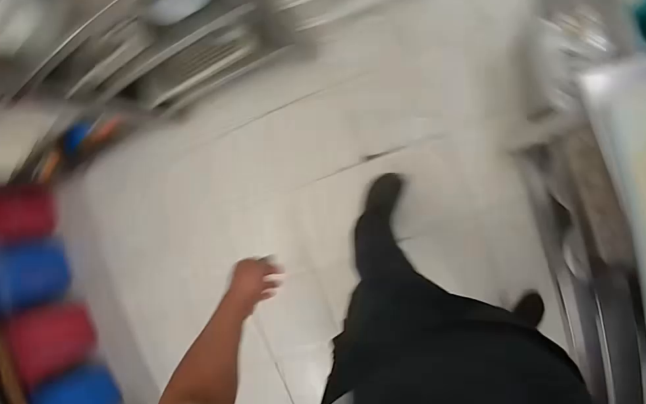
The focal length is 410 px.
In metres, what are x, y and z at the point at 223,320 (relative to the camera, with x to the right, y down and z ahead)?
(-0.146, 0.170, 0.556)

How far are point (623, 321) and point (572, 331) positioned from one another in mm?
409

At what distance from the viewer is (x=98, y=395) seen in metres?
1.610

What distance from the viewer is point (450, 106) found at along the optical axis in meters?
1.236

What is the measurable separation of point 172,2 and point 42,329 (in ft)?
4.692

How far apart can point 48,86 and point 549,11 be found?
4.604 feet

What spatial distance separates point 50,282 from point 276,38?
1.389 m

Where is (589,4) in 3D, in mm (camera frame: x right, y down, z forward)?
(708, -547, 828)

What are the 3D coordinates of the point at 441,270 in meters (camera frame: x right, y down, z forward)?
(0.383, 0.226, 1.270)

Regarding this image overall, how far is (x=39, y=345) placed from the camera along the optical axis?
52.63 inches

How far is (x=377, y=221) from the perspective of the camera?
1241mm

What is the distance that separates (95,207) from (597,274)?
1.810 meters

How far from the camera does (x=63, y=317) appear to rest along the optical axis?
1.525 m

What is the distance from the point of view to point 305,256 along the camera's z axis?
4.570 ft

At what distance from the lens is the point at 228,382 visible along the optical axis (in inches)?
18.84

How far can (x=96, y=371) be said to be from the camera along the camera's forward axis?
5.396ft

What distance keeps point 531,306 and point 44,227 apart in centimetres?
200.0

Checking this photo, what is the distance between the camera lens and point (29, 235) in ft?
4.535
